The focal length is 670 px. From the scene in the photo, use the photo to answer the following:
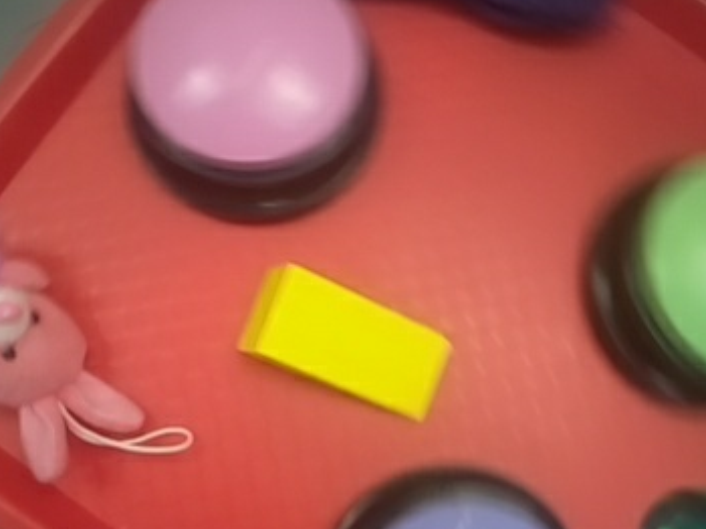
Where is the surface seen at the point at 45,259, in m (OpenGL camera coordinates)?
(-0.105, 0.002, -0.232)

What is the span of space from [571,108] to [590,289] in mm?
71

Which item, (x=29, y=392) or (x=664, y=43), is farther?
(x=664, y=43)

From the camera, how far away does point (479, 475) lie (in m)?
0.199

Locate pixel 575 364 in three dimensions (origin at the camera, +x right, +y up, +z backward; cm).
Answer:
(7.8, -3.4, -22.8)

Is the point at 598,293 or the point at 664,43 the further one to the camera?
the point at 664,43

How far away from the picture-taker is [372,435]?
8.60 inches

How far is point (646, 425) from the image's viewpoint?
22.3 cm

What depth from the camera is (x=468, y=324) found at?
0.755 ft

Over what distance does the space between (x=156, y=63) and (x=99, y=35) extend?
0.048 meters

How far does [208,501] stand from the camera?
211mm

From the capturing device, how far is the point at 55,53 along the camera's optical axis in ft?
0.778

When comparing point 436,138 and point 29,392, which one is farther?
point 436,138

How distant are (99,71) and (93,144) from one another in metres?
0.028

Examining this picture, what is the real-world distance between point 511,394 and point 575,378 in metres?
0.024

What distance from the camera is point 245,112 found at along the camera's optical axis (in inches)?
8.28

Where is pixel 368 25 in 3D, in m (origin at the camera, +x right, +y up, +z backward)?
(0.006, 0.089, -0.259)

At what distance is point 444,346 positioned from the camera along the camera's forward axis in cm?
21.9

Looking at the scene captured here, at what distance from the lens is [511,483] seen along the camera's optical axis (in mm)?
201

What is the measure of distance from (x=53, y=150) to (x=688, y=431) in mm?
245

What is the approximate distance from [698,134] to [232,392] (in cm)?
20.0
